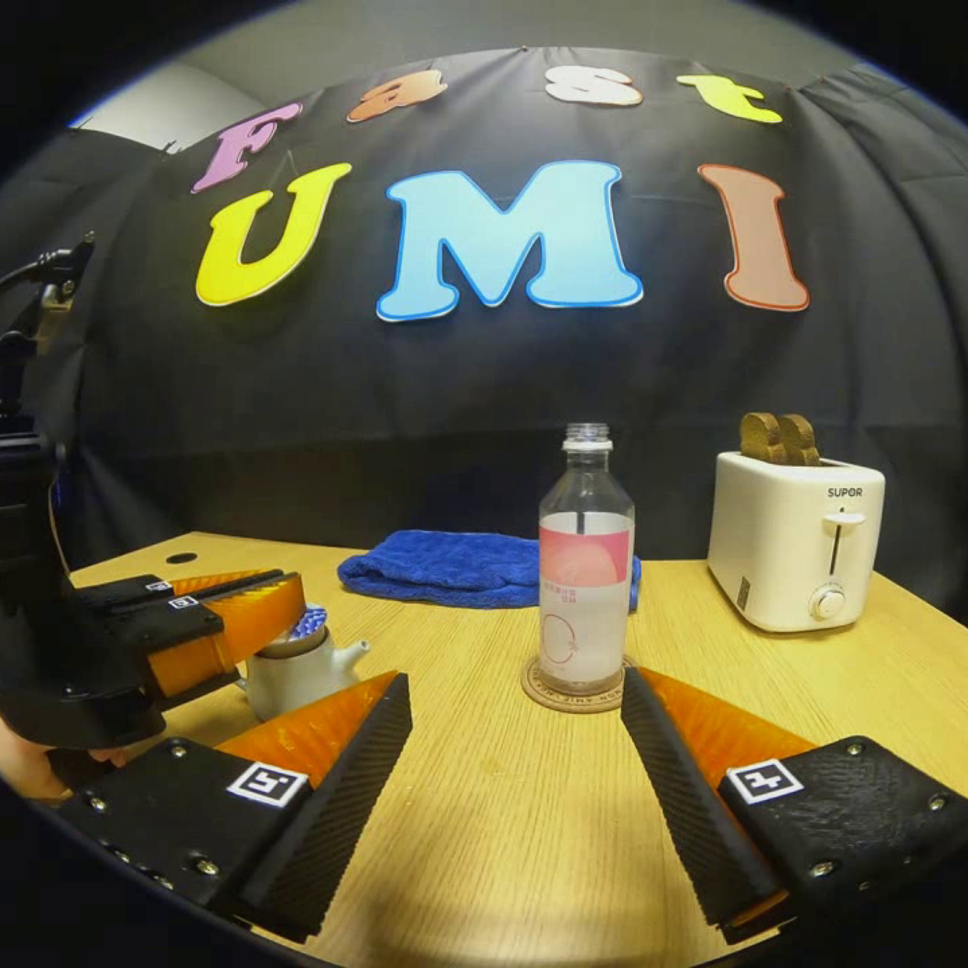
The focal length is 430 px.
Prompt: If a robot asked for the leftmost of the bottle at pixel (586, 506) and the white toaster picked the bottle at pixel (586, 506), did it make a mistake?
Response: no

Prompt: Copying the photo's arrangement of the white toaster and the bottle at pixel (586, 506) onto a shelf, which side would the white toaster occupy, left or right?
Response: right

